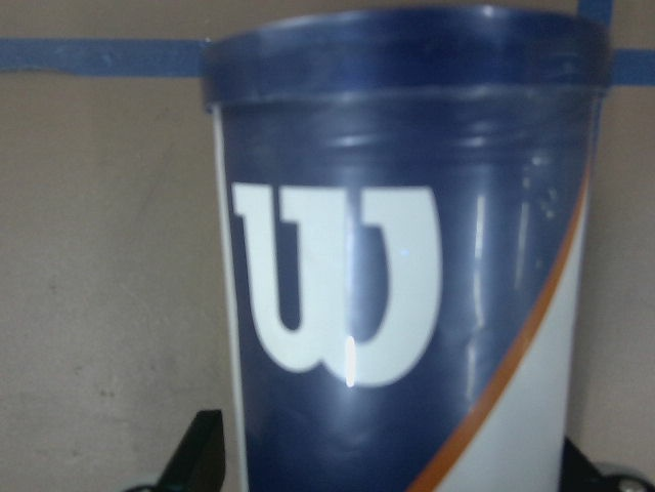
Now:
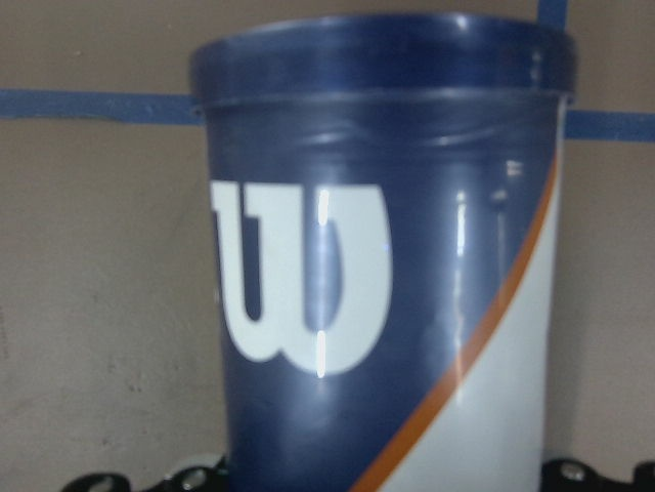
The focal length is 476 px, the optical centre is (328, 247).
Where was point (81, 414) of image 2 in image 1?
[45, 423]
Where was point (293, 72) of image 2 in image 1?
moved
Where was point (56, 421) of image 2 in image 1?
[17, 432]
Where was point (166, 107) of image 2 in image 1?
[127, 55]
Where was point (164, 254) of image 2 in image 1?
[133, 236]
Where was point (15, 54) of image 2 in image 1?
out of view
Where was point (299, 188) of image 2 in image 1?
moved
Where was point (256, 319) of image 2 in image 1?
moved
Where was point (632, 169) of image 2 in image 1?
out of view
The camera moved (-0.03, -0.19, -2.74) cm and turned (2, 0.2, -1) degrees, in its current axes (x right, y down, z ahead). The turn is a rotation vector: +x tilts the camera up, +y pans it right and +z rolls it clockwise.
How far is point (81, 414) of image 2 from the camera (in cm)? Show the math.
Same point in image 1: (45, 423)
Lens distortion: small
Corrected for the turn = (45, 423) rotated by (-2, -0.2, 1) degrees = (36, 437)
Parallax in x = 36 - 81 = -45 px
Pixels from centre = 36 - 328 = -292 px
Depth = (focal length * move right - pixels from centre * move ahead) / parallax = (476 * (-0.03) - (-292) * (-2.74)) / (-45) = (-14.28 - 800.08) / (-45) = -814.36 / (-45) = 18.1 cm
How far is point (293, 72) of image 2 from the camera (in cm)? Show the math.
Same point in image 1: it moved, so can't triangulate
Depth by eye: about 13.5 cm
